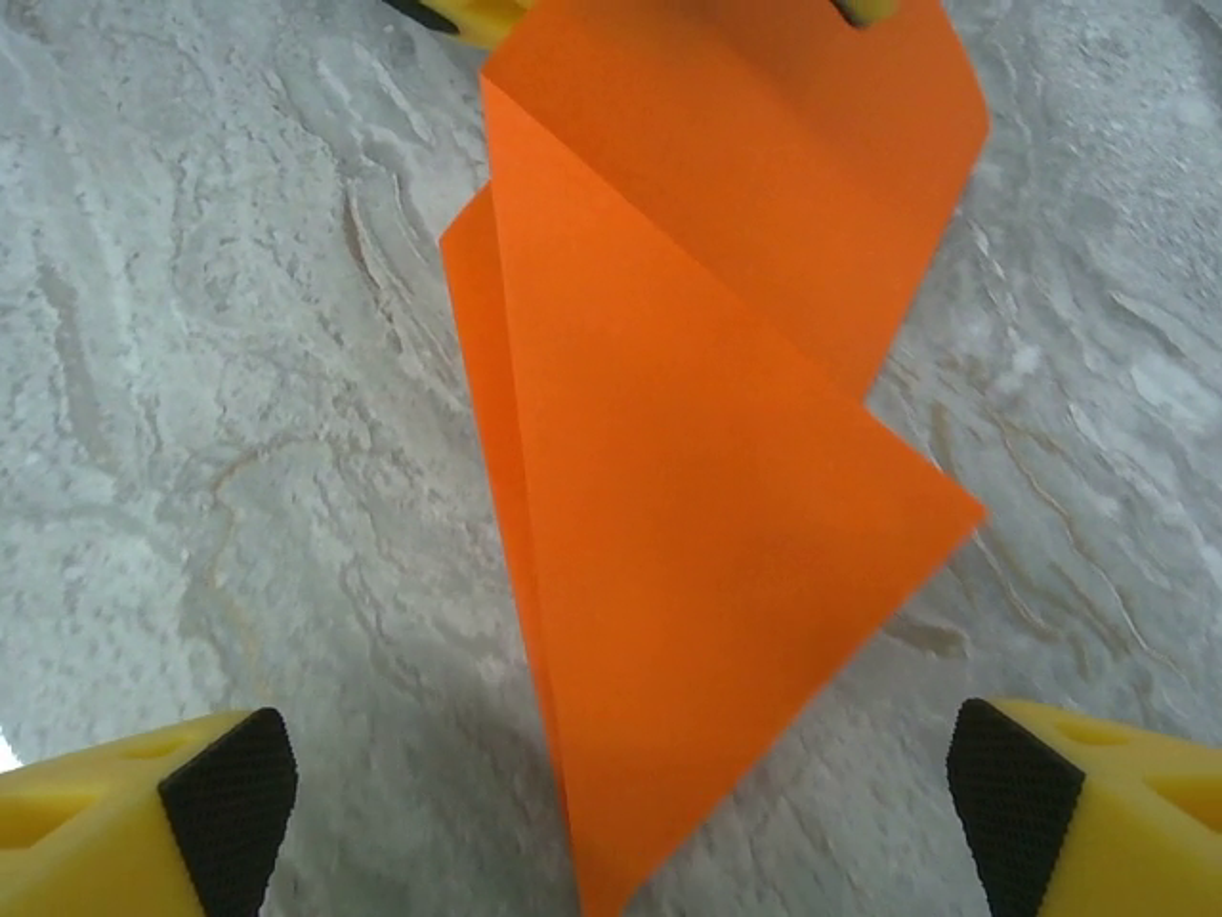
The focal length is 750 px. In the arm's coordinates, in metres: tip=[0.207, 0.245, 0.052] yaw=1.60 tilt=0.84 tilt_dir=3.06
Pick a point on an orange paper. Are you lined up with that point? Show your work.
Orange paper: at (722, 564)
Where the gripper would land if lowered vertically: (604, 746)
Offset right in the image ~ 0.015 m
Offset up in the image ~ 0.024 m
Image right, in the arm's axes = (cos(yaw), sin(yaw)) = (cos(1.60), sin(1.60)) = (-0.029, 1.000)
Image up, in the arm's axes = (-sin(yaw), cos(yaw)) = (-1.000, -0.029)
Move = offset right * image right + offset up * image up = 0.015 * (-0.029, 1.000) + 0.024 * (-1.000, -0.029) = (-0.024, 0.014) m
Goal = tip + move = (0.207, 0.245) + (-0.024, 0.014) = (0.183, 0.259) m
Distance to move = sqrt((-0.024)**2 + 0.014**2) = 0.028 m
Lined up (within 0.02 m)? 0.028 >= 0.02, so no
